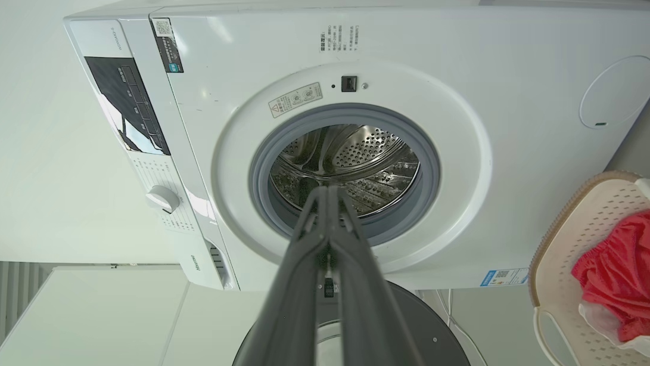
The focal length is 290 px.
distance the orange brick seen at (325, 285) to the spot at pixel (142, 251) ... orange brick not found
pixel of the door ... (422, 338)
farther one between the spot at pixel (205, 359) and the spot at pixel (609, 290) ... the spot at pixel (205, 359)
